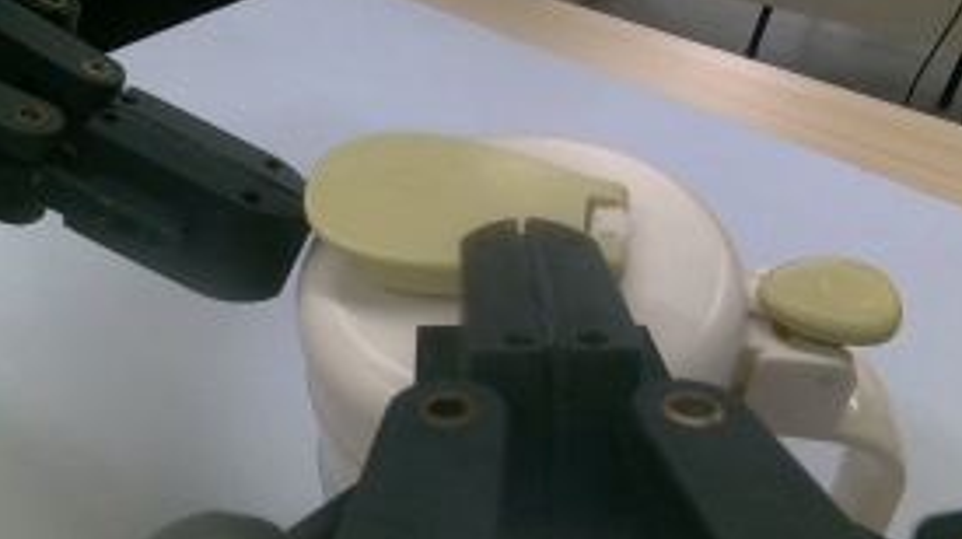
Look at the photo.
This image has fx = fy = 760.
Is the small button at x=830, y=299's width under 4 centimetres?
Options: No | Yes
Yes
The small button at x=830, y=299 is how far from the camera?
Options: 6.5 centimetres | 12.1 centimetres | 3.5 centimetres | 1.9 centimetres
12.1 centimetres
